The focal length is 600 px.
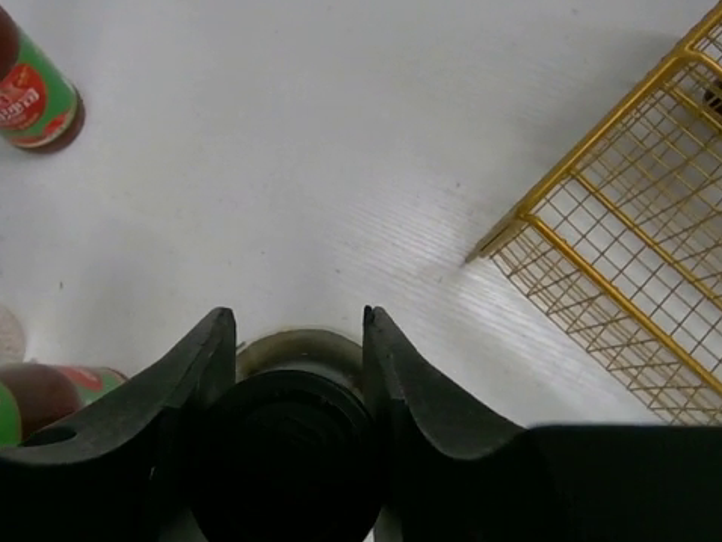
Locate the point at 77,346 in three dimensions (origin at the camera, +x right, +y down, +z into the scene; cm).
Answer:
(-16.4, 4.4, 33.8)

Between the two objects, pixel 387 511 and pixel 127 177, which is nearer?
pixel 387 511

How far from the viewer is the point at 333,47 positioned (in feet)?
1.24

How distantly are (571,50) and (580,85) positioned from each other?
0.081 feet

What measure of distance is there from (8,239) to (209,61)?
167 millimetres

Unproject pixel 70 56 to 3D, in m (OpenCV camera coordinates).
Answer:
(-0.190, -0.140, 0.371)

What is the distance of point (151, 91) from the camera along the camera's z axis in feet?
1.21

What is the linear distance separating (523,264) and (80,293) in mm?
260

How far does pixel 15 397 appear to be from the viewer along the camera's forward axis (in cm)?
21.4

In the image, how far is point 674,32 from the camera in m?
0.38

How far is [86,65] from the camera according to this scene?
370mm

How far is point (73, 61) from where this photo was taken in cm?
37.1

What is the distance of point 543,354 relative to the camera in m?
0.34

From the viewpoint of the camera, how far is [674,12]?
15.23 inches

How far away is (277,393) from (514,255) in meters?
0.28

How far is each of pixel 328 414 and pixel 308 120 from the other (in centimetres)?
29.9

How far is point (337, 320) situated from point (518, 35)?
0.22m

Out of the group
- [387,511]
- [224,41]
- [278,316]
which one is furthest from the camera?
[224,41]

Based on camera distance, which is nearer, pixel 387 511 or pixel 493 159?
pixel 387 511

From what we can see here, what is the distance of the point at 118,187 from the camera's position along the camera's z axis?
356 millimetres

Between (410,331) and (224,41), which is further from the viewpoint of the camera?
(224,41)

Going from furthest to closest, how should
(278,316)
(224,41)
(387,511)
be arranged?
1. (224,41)
2. (278,316)
3. (387,511)

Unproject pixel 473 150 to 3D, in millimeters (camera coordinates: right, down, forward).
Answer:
(68, -74, 366)
